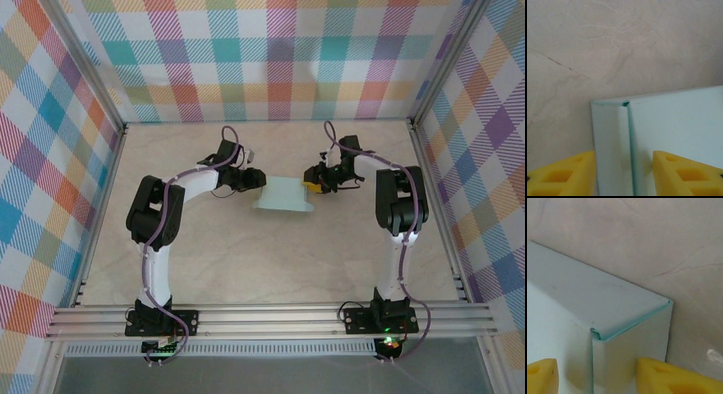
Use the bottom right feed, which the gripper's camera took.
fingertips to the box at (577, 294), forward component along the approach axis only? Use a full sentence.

Only counting the approach direction, the box at (577, 294) is forward of the fingertip plane by 0.025 m.

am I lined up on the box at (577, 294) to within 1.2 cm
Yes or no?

no

